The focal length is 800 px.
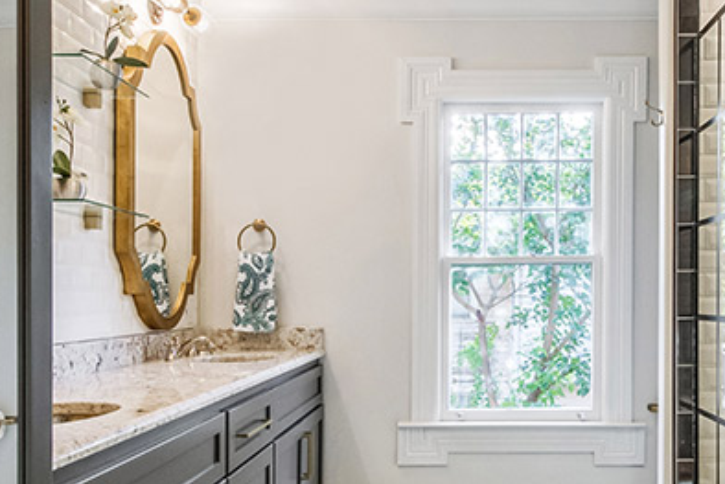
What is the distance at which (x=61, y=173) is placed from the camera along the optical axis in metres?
2.59

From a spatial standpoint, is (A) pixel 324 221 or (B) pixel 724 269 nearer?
(B) pixel 724 269

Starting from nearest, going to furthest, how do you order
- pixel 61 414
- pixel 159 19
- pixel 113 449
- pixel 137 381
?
pixel 113 449
pixel 61 414
pixel 137 381
pixel 159 19

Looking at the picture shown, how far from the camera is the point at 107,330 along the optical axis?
3.00m

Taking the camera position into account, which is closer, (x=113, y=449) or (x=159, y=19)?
(x=113, y=449)

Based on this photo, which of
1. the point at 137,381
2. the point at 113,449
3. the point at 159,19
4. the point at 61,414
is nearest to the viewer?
the point at 113,449

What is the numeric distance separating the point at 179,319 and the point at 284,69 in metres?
1.21

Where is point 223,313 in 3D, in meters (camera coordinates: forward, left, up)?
(3.78, 0.59, -0.34)

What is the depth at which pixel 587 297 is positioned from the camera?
11.8 feet

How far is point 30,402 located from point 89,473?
0.25m

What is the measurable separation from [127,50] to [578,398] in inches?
90.6

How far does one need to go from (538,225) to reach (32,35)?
267 centimetres

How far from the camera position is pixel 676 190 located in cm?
250

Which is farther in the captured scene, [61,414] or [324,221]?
[324,221]

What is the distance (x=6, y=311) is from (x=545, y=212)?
2.79 meters

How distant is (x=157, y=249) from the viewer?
134 inches

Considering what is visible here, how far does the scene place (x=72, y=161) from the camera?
277cm

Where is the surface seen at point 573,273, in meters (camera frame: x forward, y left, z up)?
(3.62, -0.98, -0.14)

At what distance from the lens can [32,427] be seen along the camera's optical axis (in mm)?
1213

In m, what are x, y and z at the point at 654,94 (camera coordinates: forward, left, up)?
(3.57, -1.32, 0.67)

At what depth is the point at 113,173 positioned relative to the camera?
307 centimetres

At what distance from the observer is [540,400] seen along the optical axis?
3.61m

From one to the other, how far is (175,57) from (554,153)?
1634 millimetres
